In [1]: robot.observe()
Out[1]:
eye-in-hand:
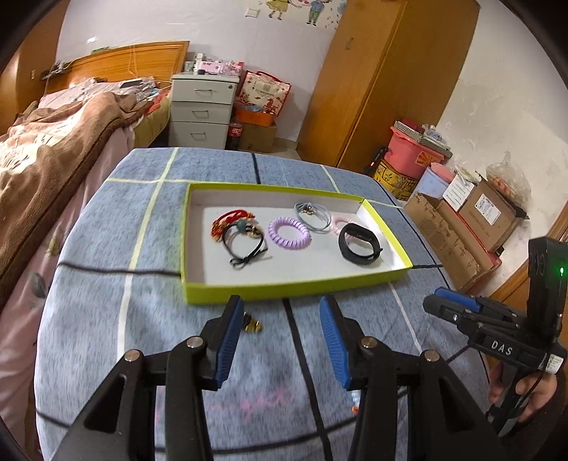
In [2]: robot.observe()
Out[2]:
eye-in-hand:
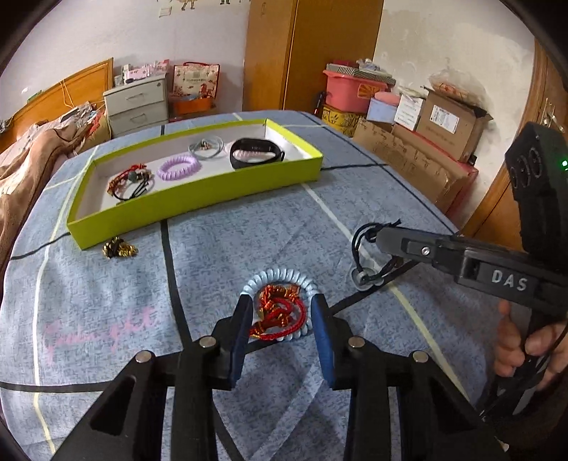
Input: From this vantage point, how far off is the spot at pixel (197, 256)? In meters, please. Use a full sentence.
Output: The z-distance from the camera to the spot at pixel (197, 256) is 0.160 meters.
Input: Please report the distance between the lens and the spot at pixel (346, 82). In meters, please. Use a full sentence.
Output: The spot at pixel (346, 82) lies at roughly 0.805 meters from the camera.
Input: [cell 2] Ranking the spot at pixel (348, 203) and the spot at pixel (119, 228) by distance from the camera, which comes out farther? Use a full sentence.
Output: Given the spot at pixel (348, 203) and the spot at pixel (119, 228), the farther one from the lens is the spot at pixel (348, 203).
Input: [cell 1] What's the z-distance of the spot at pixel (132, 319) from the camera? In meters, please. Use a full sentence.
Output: The spot at pixel (132, 319) is at a depth of 0.149 meters.
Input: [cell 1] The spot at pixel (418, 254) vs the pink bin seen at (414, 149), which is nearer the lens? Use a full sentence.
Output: Between the pink bin seen at (414, 149) and the spot at pixel (418, 254), the nearer to the camera turns out to be the spot at pixel (418, 254).
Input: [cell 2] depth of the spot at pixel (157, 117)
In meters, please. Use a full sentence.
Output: By my estimate, the spot at pixel (157, 117) is 1.011 meters from the camera.
